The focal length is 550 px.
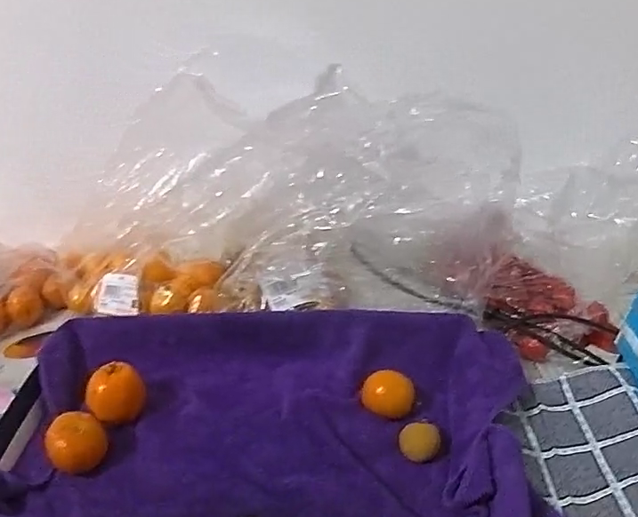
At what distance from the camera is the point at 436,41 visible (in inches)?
18.79

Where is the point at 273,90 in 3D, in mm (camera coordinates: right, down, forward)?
(-45, -161, 504)

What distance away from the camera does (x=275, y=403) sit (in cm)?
36.3

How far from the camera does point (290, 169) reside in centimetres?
44.6

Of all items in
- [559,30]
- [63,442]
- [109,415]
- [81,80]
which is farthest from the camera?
[81,80]

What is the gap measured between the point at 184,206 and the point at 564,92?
371 millimetres

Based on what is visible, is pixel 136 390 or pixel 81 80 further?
pixel 81 80

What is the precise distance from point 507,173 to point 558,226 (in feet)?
0.496

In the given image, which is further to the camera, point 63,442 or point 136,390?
point 136,390

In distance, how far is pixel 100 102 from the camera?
0.510 m

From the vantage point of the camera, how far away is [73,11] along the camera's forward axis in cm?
46.9

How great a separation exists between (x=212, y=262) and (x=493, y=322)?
0.252 metres

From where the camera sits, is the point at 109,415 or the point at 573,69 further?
the point at 573,69

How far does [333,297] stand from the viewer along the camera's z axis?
0.435 metres

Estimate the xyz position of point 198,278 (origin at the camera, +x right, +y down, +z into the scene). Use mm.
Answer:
(-107, 15, 484)

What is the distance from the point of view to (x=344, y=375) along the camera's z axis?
376mm

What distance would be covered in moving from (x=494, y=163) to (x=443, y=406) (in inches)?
6.51

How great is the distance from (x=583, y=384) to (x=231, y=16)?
434 millimetres

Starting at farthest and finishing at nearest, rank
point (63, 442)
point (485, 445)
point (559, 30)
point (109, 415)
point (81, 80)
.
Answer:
point (81, 80), point (559, 30), point (109, 415), point (63, 442), point (485, 445)

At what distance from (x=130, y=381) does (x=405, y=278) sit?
8.60 inches

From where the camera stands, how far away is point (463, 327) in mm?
384

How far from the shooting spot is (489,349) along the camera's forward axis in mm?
361

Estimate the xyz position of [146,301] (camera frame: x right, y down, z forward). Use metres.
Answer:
(-0.150, 0.032, 0.461)
